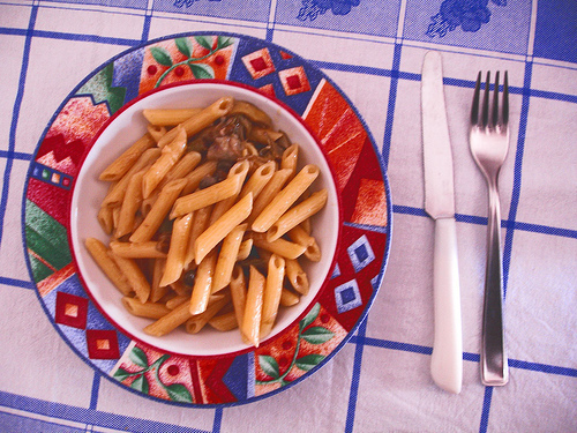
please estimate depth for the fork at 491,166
Approx. 41.8 cm
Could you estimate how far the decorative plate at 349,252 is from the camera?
Approx. 37.2 cm
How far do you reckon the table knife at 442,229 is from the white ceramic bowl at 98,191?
Approx. 22.2 cm
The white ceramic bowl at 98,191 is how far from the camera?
Approx. 38.7 cm
